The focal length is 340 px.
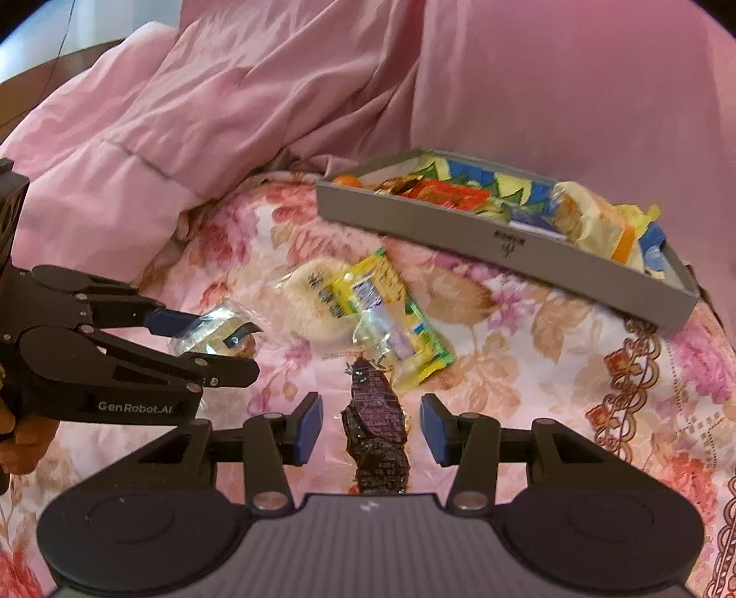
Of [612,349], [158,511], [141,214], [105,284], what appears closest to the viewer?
[158,511]

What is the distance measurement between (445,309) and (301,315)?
0.372ft

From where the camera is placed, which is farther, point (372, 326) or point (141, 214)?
point (141, 214)

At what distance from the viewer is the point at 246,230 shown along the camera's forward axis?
1.113 ft

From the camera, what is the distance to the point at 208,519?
0.047 meters

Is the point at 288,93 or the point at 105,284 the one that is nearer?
the point at 105,284

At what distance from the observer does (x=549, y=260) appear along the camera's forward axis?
21.5 centimetres

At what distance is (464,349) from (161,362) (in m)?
0.207

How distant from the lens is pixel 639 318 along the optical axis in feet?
0.669

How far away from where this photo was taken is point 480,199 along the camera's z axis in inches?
13.49

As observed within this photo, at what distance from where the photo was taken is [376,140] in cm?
44.7

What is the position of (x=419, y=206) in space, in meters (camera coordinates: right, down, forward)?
(0.036, -0.085, 0.246)

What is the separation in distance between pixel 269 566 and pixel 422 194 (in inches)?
13.53

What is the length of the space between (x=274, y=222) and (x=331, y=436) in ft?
0.707

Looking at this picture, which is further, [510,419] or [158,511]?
[510,419]

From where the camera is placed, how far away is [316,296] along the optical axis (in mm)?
270

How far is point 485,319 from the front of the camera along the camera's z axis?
246 mm

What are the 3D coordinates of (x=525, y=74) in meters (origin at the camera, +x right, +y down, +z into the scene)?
(0.196, -0.312, 0.316)

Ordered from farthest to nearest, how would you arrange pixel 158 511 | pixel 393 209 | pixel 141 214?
pixel 141 214
pixel 393 209
pixel 158 511

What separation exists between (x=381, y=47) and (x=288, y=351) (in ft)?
1.451

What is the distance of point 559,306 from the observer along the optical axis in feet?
0.729

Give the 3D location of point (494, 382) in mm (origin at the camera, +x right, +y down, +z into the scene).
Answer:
(91, 46, 237)

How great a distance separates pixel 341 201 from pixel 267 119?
0.181 metres
